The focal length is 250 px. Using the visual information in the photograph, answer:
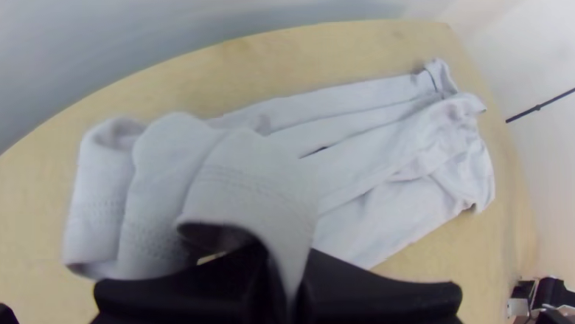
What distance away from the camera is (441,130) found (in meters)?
0.291

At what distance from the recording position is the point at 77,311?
14.8 centimetres

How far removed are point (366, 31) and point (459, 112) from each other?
196 mm

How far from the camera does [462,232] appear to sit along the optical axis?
1.049ft

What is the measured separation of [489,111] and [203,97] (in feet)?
2.001

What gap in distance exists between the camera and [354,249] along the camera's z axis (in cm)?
25.2

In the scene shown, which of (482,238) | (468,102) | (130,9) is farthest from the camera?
(482,238)

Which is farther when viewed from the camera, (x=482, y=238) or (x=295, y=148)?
(x=482, y=238)

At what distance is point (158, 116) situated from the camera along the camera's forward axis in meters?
0.230

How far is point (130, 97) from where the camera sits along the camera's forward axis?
0.226m

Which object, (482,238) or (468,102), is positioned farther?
(482,238)

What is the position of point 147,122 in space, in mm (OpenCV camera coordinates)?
(-139, -41, 224)

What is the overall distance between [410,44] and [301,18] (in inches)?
9.03

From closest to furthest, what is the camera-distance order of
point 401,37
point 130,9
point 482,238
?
point 130,9
point 482,238
point 401,37

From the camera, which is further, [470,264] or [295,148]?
[470,264]

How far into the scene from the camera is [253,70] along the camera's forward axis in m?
0.278

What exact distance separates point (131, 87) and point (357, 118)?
255 millimetres

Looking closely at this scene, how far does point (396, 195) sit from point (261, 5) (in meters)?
0.383

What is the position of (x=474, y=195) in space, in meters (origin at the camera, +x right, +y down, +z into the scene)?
(0.280, 0.045, 0.302)

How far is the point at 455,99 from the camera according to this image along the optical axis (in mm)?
290

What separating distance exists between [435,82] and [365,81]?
4.76 inches

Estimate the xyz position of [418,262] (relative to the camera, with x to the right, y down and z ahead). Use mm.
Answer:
(170, 125, 278)

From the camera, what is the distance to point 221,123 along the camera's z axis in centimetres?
24.6
